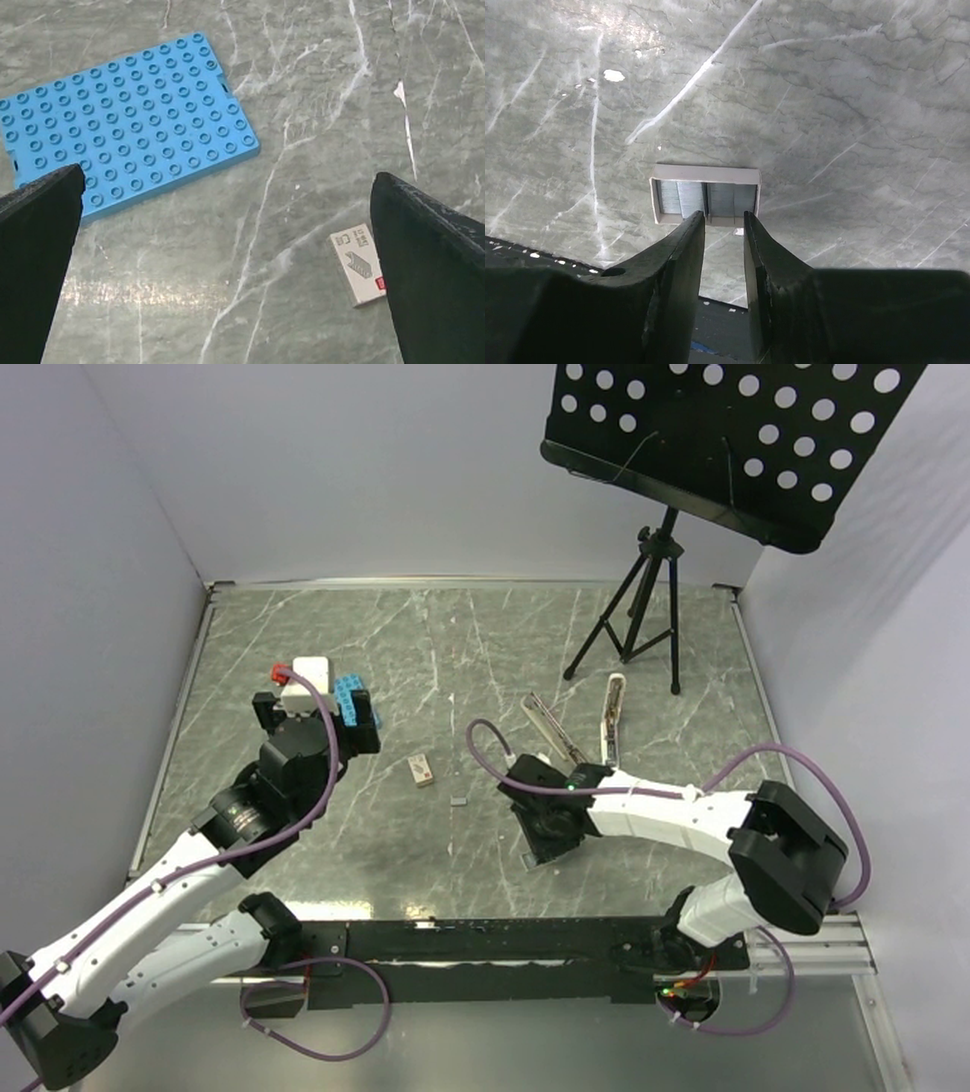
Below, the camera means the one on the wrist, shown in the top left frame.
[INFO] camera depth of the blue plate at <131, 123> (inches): 16.2
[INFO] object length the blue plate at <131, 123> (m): 0.188
